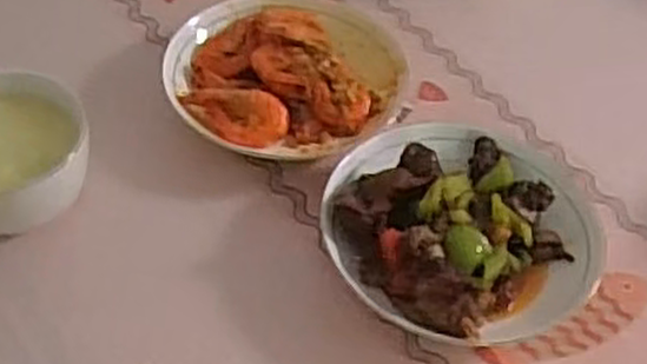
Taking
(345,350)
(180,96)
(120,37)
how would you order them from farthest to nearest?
1. (120,37)
2. (180,96)
3. (345,350)

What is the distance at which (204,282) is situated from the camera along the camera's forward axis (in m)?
0.68

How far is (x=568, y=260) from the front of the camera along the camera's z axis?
0.68 meters

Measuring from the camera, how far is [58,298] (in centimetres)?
64.7

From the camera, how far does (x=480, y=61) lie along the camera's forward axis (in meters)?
0.85

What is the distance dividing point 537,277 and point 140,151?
32.9cm

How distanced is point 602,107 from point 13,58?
1.678ft

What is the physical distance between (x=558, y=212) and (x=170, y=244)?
0.29 meters

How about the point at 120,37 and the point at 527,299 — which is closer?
the point at 527,299

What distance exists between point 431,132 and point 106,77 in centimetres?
28.6

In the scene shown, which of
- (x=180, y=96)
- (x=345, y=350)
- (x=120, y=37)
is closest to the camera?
(x=345, y=350)

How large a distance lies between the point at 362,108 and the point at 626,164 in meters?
0.23

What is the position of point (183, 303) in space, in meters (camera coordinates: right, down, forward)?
(-0.101, 0.087, 0.665)

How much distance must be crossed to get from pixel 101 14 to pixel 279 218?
286 mm

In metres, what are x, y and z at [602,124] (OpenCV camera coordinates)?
(0.241, -0.050, 0.800)

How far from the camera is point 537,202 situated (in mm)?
693

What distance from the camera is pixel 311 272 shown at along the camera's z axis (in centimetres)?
68.2

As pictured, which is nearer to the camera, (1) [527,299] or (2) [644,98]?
(1) [527,299]

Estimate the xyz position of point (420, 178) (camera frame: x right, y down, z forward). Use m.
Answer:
(0.071, -0.003, 0.681)

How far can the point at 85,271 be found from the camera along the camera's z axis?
0.67 metres

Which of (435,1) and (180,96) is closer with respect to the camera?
(180,96)

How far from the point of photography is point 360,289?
660 mm

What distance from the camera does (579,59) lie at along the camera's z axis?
2.720ft
